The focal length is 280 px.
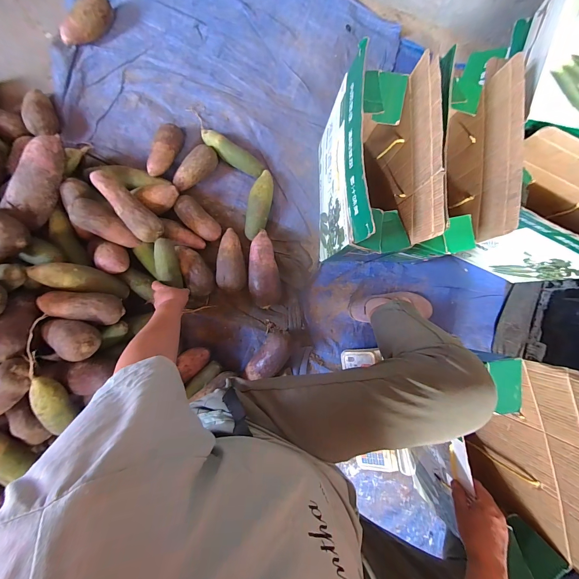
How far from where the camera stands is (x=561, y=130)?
0.503 meters

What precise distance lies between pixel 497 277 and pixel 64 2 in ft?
4.738

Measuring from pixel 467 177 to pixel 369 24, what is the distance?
1.864ft

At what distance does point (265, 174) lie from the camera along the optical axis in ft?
2.505

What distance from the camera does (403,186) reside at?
0.609 m

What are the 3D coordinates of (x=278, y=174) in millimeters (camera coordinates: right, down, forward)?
(-31, -329, 801)

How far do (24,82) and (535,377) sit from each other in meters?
1.309

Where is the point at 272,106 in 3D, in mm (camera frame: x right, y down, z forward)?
(-48, -525, 803)

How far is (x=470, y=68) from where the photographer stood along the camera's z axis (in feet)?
2.592

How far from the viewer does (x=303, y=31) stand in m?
0.803

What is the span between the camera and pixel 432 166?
1.639 feet

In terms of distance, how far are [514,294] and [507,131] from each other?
1.707 feet

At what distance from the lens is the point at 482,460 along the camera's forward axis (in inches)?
24.44

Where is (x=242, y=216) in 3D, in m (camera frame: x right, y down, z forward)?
(-0.131, -0.206, 0.786)

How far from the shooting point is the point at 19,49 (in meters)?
0.728

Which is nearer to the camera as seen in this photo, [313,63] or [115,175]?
[115,175]

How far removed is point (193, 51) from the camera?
0.785 metres

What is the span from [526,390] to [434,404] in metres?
0.265

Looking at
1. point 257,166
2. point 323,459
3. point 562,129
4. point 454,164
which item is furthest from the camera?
point 257,166

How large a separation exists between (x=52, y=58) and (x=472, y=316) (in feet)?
4.456

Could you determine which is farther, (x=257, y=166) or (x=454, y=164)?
(x=257, y=166)

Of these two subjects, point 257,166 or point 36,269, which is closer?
point 36,269

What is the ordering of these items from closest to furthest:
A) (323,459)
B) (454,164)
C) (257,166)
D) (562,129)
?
(323,459) → (562,129) → (454,164) → (257,166)
